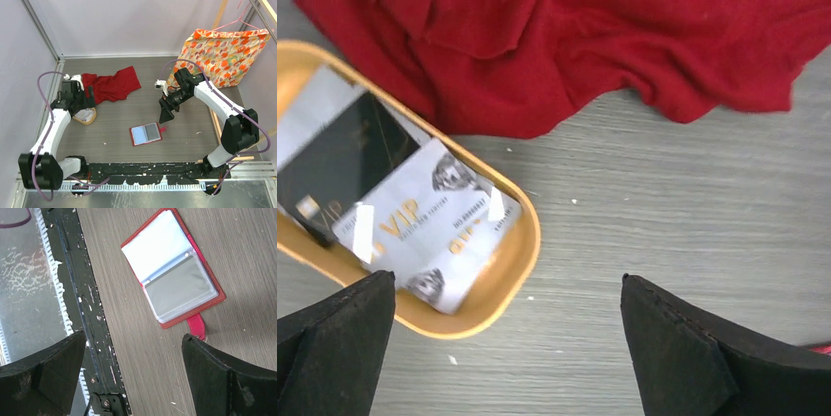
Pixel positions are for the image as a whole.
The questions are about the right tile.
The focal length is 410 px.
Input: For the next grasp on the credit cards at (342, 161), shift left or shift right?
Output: Going by the photo, left.
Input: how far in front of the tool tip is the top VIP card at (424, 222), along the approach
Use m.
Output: Approx. 0.082 m.
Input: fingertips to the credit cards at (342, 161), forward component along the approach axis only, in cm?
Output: 10.4 cm.
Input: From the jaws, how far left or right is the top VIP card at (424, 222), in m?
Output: 0.052 m to the left or so.
